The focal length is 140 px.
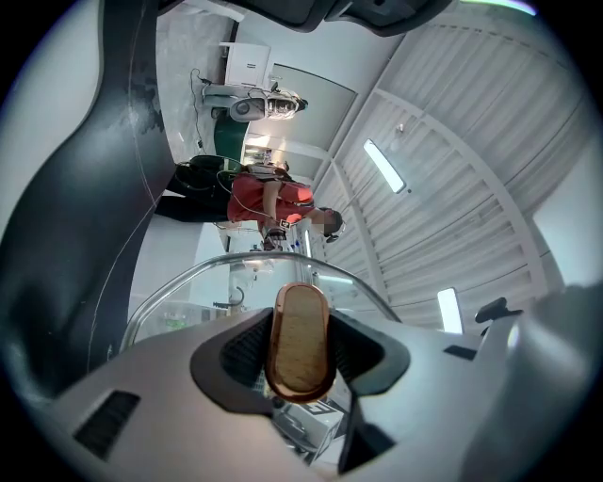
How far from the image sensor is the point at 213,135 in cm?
201.0

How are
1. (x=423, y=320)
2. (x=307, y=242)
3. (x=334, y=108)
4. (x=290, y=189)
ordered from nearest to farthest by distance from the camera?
1. (x=290, y=189)
2. (x=423, y=320)
3. (x=334, y=108)
4. (x=307, y=242)

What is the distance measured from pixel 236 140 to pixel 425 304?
12.905 ft

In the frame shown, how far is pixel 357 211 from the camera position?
266.8 centimetres

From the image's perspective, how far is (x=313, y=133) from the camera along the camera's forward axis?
296.8cm

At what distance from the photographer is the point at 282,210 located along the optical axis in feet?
2.958

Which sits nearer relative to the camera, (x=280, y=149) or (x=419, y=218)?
(x=419, y=218)

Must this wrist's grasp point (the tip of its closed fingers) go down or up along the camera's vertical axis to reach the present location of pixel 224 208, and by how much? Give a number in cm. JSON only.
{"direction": "up", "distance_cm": 24.5}

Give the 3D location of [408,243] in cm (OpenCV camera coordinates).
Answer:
(151.3, 6.4, 171.0)

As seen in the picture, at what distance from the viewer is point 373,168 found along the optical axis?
2.359 m

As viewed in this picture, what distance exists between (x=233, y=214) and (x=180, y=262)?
0.482m

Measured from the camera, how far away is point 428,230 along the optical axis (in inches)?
56.59

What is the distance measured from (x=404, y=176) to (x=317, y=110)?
2329 millimetres

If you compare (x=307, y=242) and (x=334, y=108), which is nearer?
(x=334, y=108)

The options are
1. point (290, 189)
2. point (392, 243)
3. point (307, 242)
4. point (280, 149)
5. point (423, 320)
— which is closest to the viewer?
point (290, 189)

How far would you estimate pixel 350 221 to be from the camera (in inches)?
117.58

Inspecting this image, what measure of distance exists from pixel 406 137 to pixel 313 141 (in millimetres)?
2226

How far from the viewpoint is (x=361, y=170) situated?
2.690m

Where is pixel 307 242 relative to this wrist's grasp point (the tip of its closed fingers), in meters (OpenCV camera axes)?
(0.212, 0.054, 4.130)

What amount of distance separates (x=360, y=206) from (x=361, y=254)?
3.179 feet

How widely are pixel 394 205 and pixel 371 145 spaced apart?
3.472 feet

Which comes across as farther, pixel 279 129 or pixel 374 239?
pixel 279 129

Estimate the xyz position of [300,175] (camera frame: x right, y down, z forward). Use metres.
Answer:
(-0.006, -1.898, 4.040)

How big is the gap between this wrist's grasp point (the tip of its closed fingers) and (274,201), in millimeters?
752

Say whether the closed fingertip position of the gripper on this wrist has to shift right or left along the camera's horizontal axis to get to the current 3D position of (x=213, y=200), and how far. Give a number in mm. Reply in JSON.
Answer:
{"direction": "left", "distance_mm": 543}

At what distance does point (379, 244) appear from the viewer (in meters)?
2.224

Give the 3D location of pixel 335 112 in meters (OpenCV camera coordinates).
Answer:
(0.796, -2.833, 2.506)
